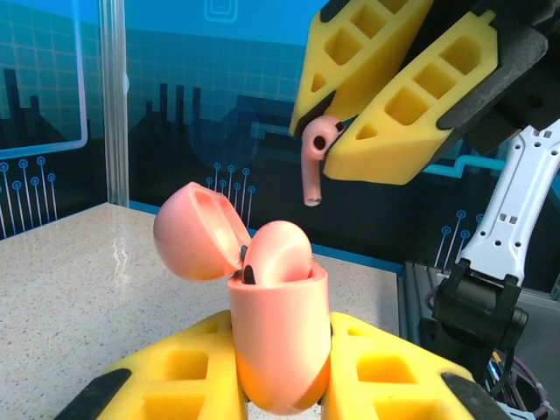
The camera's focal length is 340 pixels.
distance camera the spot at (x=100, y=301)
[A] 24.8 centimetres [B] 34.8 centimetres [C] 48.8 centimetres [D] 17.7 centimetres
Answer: C
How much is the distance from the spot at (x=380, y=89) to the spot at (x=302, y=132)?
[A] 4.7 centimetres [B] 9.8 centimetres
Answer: A
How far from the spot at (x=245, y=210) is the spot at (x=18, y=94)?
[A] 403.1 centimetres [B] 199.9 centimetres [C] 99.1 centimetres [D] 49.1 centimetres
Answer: D
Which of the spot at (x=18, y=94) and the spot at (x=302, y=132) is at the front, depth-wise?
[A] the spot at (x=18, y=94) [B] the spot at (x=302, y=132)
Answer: B
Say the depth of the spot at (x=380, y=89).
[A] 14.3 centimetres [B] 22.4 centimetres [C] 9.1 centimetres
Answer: A
